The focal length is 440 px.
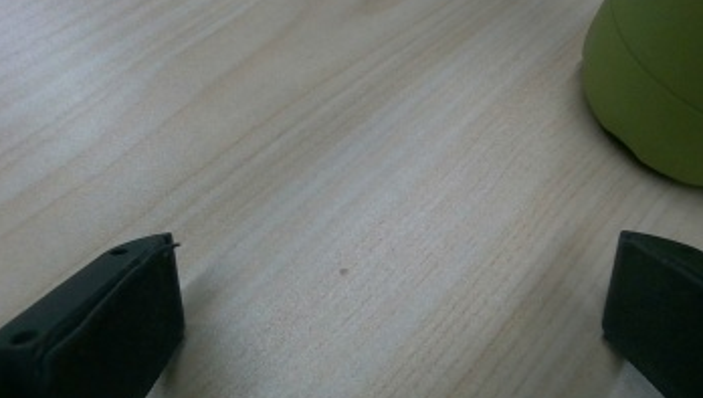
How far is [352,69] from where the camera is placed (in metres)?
0.13

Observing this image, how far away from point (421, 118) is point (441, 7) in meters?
0.05

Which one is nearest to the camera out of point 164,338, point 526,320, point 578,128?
point 164,338

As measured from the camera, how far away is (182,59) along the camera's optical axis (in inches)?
5.37

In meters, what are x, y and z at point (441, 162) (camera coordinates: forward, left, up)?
(0.118, -0.024, 0.010)

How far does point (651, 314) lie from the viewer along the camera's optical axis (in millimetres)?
73

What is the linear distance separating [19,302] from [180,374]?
0.04 meters

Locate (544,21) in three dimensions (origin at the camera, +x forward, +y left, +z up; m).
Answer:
(0.144, -0.063, 0.058)

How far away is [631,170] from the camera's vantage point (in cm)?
11.6

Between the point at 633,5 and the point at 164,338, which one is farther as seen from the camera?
the point at 633,5

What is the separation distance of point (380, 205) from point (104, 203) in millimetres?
70

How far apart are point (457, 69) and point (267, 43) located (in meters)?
0.06

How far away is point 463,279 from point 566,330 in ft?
0.08

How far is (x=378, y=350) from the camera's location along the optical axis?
94 mm

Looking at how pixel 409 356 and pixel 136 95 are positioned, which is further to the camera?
pixel 136 95

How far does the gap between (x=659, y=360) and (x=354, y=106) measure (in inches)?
3.64

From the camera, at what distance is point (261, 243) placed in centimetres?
10.6

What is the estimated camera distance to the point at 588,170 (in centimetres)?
11.6

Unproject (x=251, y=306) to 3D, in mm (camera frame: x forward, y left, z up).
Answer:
(99, 23, -24)

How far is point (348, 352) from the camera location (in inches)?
3.69

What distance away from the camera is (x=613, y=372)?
91 mm

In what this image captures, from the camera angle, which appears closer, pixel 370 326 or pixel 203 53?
pixel 370 326

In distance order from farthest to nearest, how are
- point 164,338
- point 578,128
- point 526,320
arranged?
point 578,128 > point 526,320 > point 164,338
